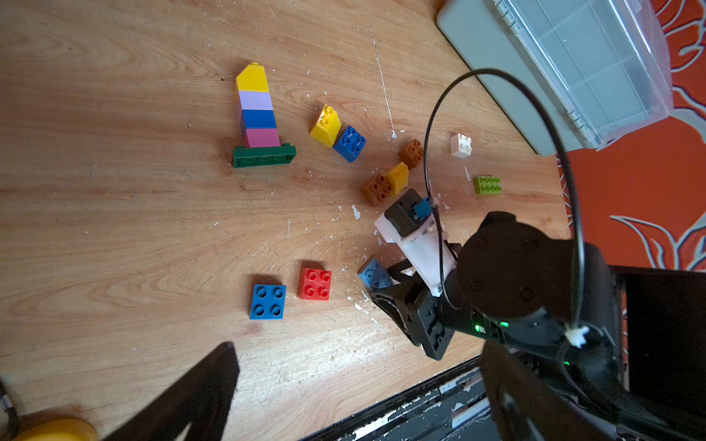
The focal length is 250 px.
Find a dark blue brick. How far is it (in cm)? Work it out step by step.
Pixel: (349, 146)
Edges: (342, 155), (359, 133)
Size in the image = sqrt((359 - 342)^2 + (155 - 133)^2) = 28 px
Actual size: about 3.6 cm
Distance from the camera = focal length * actual size / size in the image = 250 * 3.6 / 28 = 32.1 cm
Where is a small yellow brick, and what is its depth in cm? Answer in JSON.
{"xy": [324, 132], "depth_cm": 30.8}
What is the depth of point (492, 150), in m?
0.51
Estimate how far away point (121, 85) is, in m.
0.23
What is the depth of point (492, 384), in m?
0.09
